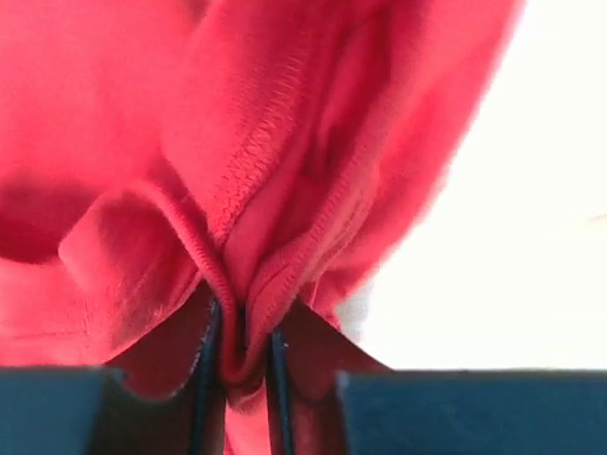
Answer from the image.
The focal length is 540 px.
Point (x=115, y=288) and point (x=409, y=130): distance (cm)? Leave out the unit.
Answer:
9.9
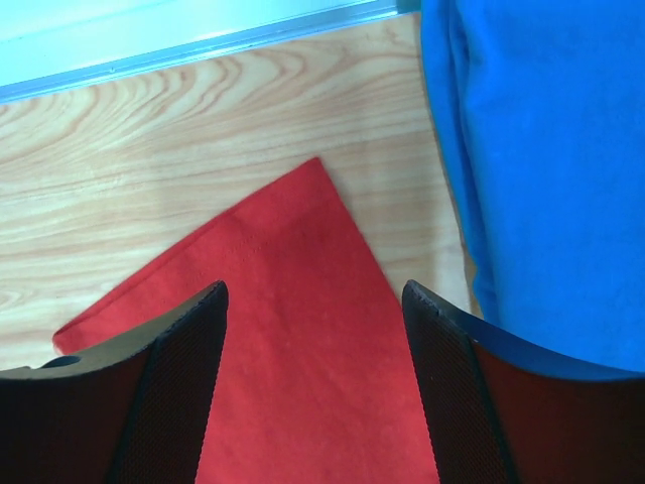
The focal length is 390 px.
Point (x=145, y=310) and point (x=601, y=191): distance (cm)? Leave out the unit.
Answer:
20.1
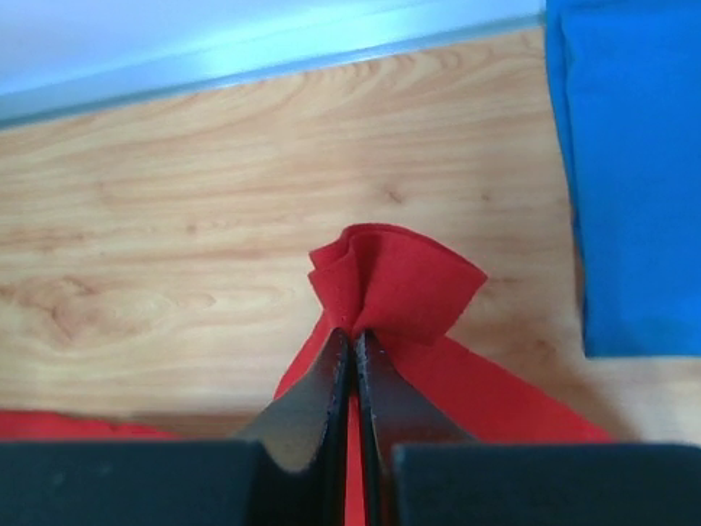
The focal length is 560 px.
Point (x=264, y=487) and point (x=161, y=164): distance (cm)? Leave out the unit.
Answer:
40.8
